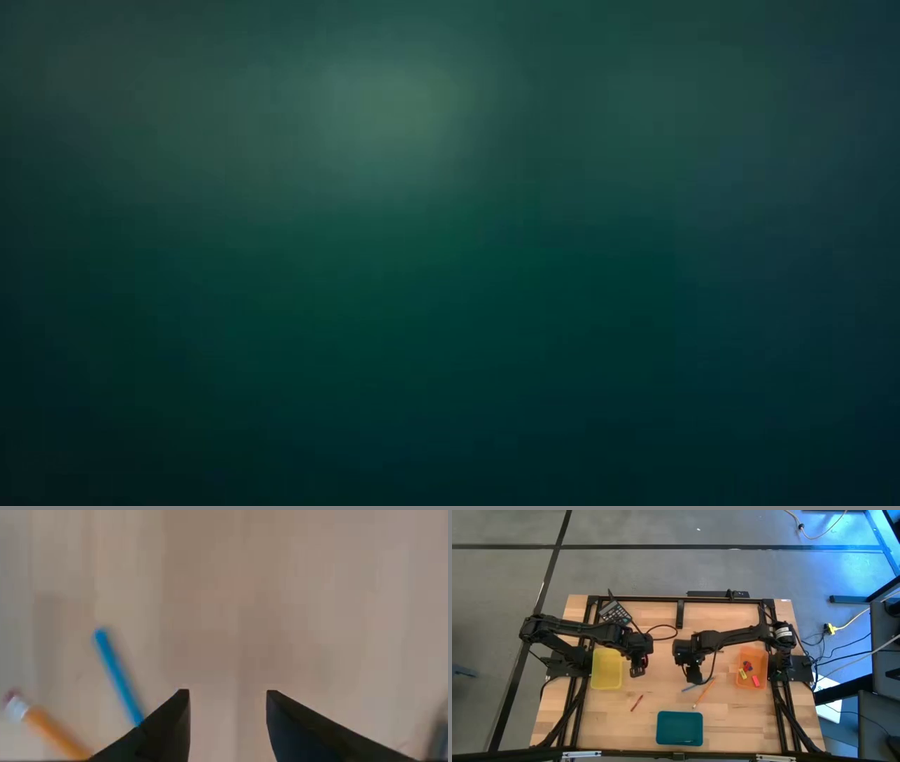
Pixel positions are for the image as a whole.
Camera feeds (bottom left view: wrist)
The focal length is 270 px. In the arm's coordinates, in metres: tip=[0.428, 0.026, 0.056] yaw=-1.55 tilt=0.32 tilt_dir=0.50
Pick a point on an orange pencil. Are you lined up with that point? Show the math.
Orange pencil: at (43, 722)
Spot straight below the gripper: (232, 677)
Gap right in the image ≈ -0.141 m
Gap up in the image ≈ -0.038 m
Image right, in the arm's axes = (cos(yaw), sin(yaw)) = (cos(-1.55), sin(-1.55)) = (0.021, -1.000)
Image up, in the arm's axes = (-sin(yaw), cos(yaw)) = (1.000, 0.021)
Move = gap right × image right + gap up × image up = -0.141 × (0.021, -1.000) + (-0.038) × (1.000, 0.021) = (-0.041, 0.140) m
Target = tip + move = (0.428, 0.026) + (-0.041, 0.140) = (0.387, 0.166) m
Distance to move = √((-0.041)² + 0.140²) = 0.146 m
Lined up (within 0.02 m)? 0.146 ≥ 0.02, so no
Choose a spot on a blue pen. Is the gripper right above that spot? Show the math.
Blue pen: at (118, 677)
Spot straight below the gripper: (232, 677)
Gap right in the image ≈ -0.079 m
Gap up in the image ≈ -0.001 m
Image right, in the arm's axes = (cos(yaw), sin(yaw)) = (cos(-1.55), sin(-1.55)) = (0.021, -1.000)
Image up, in the arm's axes = (-sin(yaw), cos(yaw)) = (1.000, 0.021)
Move = gap right × image right + gap up × image up = -0.079 × (0.021, -1.000) + (-0.001) × (1.000, 0.021) = (-0.003, 0.079) m
Target = tip + move = (0.428, 0.026) + (-0.003, 0.079) = (0.425, 0.105) m
Distance to move = √((-0.003)² + 0.079²) = 0.079 m
Lined up (within 0.02 m)? 0.079 ≥ 0.02, so no
